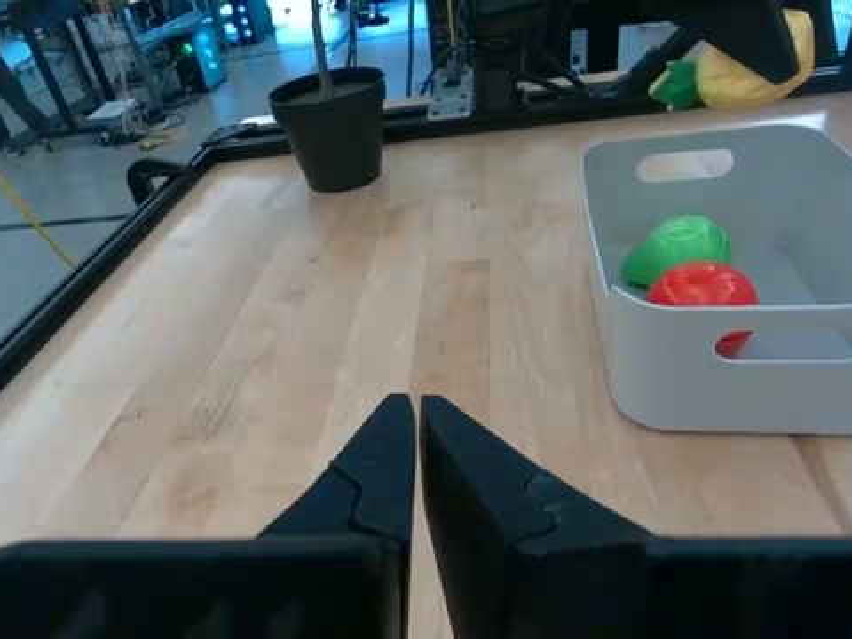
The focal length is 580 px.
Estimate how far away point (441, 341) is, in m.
0.377
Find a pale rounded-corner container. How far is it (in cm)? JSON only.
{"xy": [829, 233], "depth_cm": 32.7}
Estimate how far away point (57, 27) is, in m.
3.840
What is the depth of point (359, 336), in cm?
39.6
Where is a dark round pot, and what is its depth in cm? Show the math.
Pixel: (332, 126)
Endpoints: (290, 140), (380, 121)
Span in the image = sqrt((380 - 290)**2 + (140 - 121)**2) = 92 px
Real span ~ 9.2 cm
Distance from the camera = focal length * real span / span in the image = 580 * 9.2 / 92 = 58.0 cm
